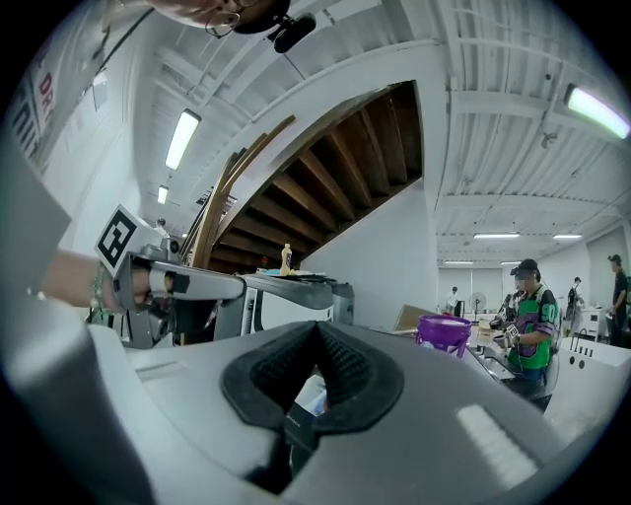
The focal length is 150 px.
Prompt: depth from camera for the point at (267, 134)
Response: 120 cm

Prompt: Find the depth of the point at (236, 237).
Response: 149 cm

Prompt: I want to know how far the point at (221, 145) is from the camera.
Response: 151 cm

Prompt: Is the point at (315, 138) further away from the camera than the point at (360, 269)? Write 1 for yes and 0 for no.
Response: 0

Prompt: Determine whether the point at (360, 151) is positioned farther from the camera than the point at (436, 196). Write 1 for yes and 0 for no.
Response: 0

